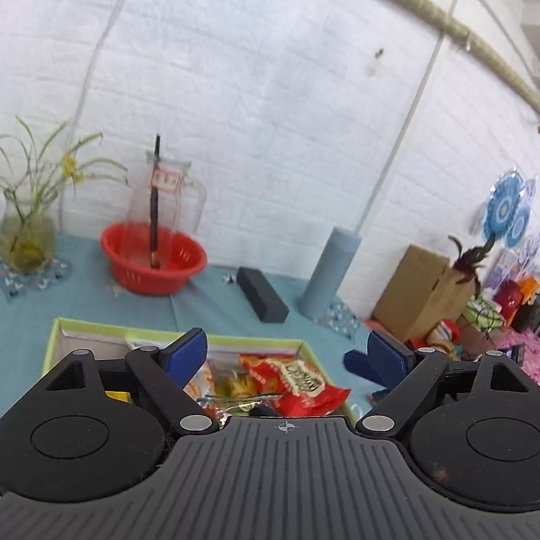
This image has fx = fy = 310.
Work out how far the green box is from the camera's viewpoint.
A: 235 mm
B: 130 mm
A: 235 mm
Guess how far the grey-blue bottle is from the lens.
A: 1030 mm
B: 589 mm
B: 589 mm
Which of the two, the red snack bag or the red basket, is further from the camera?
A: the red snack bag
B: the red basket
B: the red basket
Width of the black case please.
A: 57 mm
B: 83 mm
A: 57 mm
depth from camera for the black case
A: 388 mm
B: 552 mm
B: 552 mm
